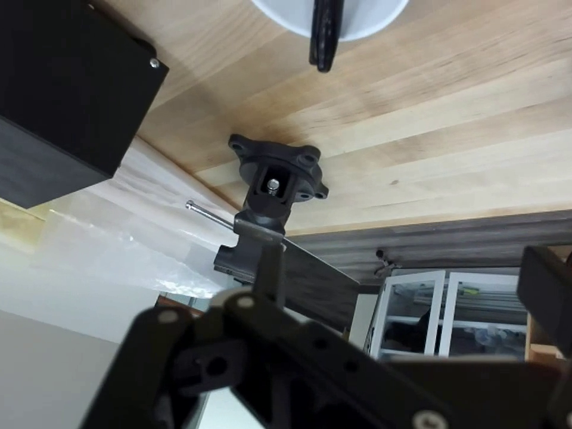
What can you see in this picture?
A light wooden tabletop with a white round container, a dark marker-like object in front of it, a black box and a dark clamp-like device at the table's edge, with a glass-doored white cabinet in the background and parts of your gripper in the foreground.
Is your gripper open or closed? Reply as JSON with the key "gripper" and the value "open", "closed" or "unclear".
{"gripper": "unclear"}
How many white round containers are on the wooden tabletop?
Just one
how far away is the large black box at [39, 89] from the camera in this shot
Around 14.7 in.
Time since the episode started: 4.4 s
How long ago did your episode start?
4.4 s ago
